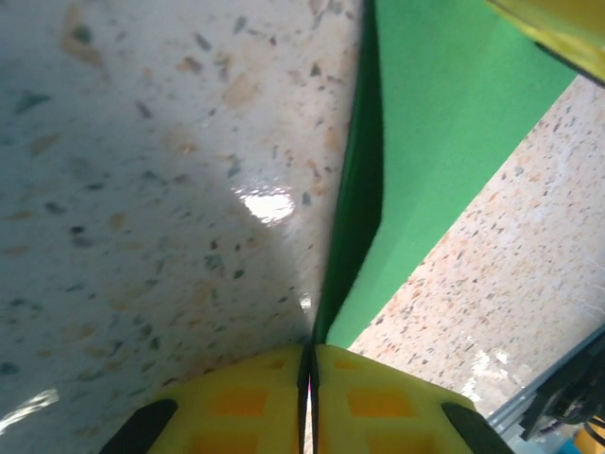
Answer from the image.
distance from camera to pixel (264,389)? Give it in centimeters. approx. 6.8 cm
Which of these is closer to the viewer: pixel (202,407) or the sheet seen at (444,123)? pixel (202,407)
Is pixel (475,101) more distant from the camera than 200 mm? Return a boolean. false
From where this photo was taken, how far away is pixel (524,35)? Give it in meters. approx. 0.082 m
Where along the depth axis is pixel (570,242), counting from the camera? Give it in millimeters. approx. 174 mm
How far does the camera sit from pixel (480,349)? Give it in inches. approx. 6.7 in
